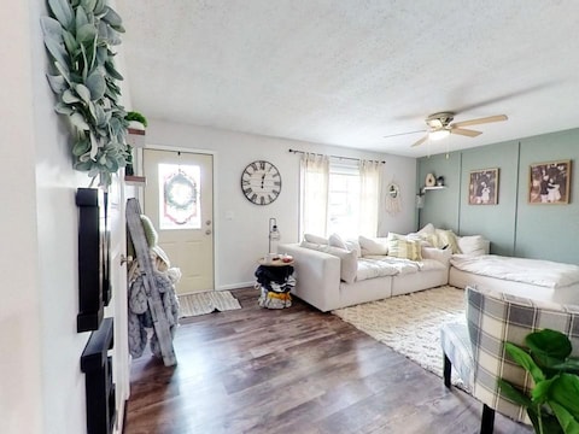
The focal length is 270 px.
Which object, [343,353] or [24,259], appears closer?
[24,259]

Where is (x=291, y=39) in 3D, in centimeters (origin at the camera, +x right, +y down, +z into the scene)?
(0, -114, 173)

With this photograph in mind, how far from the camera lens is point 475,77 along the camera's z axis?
231cm

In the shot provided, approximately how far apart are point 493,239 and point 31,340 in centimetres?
570

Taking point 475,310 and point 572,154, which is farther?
point 572,154

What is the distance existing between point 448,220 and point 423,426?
445 cm

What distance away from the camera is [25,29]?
0.29 meters

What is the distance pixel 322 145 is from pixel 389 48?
2690 mm

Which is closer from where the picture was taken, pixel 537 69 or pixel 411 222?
pixel 537 69

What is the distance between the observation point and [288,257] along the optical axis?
3371 millimetres

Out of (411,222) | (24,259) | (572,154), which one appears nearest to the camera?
(24,259)

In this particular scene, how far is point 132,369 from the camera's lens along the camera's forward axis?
193cm

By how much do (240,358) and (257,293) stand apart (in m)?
1.55

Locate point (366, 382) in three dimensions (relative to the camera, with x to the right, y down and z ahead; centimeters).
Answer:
(52, 115, 191)

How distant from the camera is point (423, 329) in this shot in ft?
8.89

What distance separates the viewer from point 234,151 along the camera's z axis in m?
3.81

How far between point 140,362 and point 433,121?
3714mm

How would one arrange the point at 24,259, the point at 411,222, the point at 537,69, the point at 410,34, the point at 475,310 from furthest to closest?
1. the point at 411,222
2. the point at 537,69
3. the point at 410,34
4. the point at 475,310
5. the point at 24,259

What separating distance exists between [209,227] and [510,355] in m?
3.26

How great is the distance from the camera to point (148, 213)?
3290 millimetres

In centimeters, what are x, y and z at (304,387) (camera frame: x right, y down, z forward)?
(9, 115, 182)

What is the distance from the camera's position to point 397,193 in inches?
216

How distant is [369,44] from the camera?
5.94 ft
